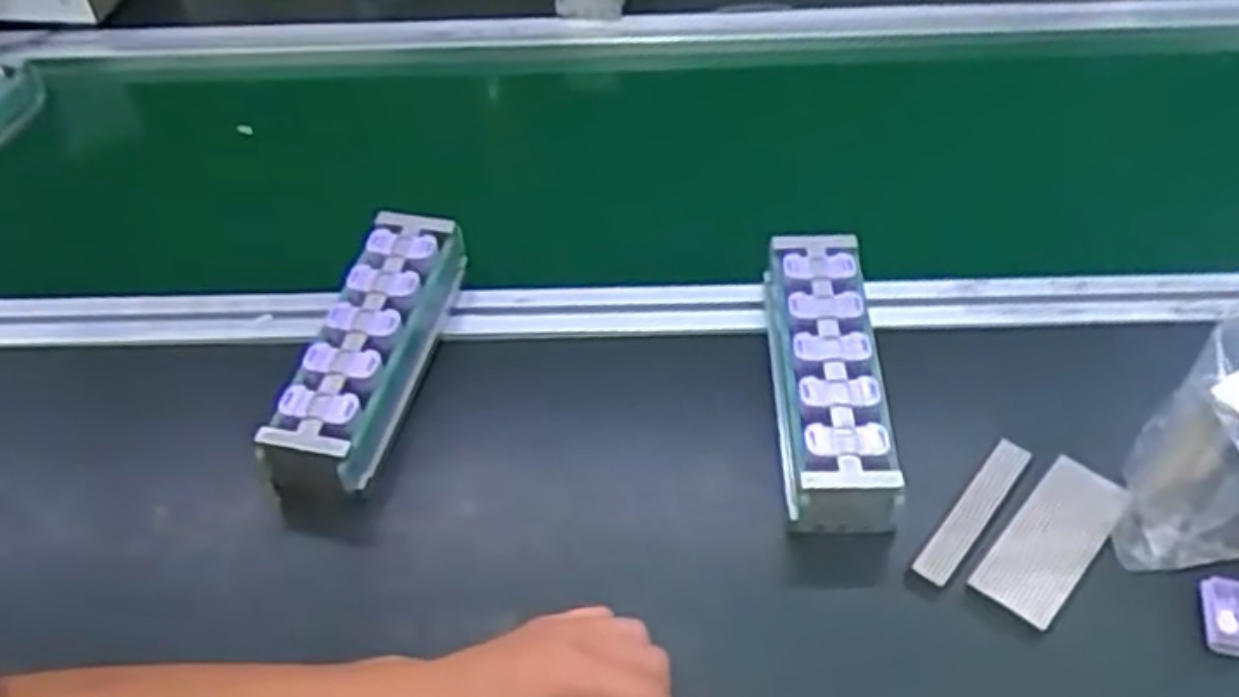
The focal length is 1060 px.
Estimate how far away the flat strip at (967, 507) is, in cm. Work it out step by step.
Edges: (1018, 445), (924, 580)
Real span ≈ 9.0 cm
Span in the image = √((1018 − 924)² + (580 − 445)²) = 165 px
Distance = focal length × real span ÷ span in the image = 1060 × 9.0 ÷ 165 = 57.8 cm
